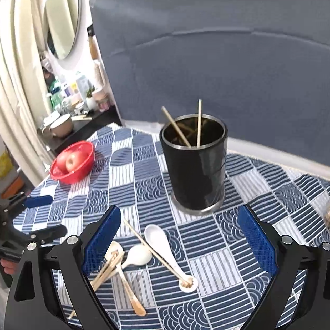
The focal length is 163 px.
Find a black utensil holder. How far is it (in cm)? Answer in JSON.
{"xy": [195, 167], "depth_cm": 23.1}
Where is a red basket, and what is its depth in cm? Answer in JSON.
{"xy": [73, 163], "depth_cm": 40.1}
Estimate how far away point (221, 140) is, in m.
0.217
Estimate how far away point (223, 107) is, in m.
0.416
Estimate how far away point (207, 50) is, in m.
0.325
